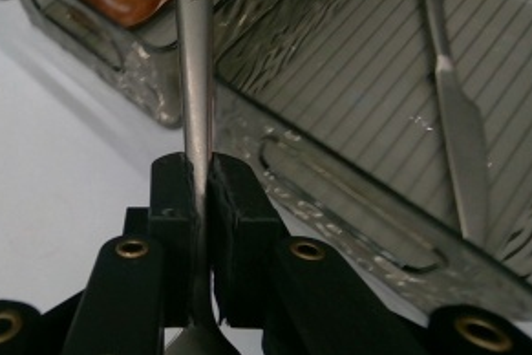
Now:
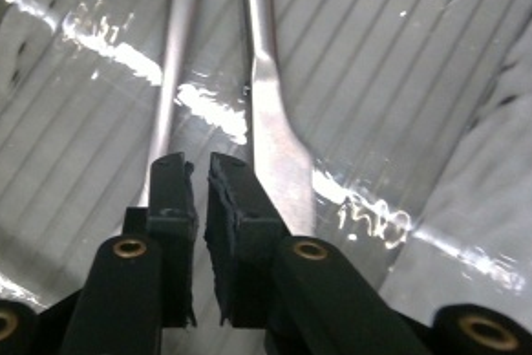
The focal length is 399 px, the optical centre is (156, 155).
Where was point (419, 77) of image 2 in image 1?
out of view
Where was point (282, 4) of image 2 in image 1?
[453, 33]
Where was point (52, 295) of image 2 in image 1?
[309, 170]
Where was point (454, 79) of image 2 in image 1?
out of view
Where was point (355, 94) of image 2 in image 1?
[503, 85]
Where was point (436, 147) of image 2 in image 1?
out of view
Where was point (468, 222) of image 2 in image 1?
out of view
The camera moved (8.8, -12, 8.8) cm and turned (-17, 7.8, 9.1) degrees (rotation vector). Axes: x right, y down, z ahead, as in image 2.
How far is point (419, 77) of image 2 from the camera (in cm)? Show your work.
Same point in image 1: out of view, so can't triangulate
Depth by eye ≈ 14.6 cm
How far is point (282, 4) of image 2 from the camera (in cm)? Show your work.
Same point in image 1: (453, 33)
Lens distortion: small
Corrected for the turn = (453, 33) rotated by (17, -7.8, -9.1) degrees = (382, -143)
Disparity in y = -143 − 4 = -147 px
Pixels from centre = -143 − 155 = -298 px
Depth = (focal length × move down − pixels from centre × move ahead) / disparity = (399 × (-12) − (-298) × 8.8) / (-147) = (-4788 − (-2622.4)) / (-147) = -2165.6 / (-147) = 14.7 cm
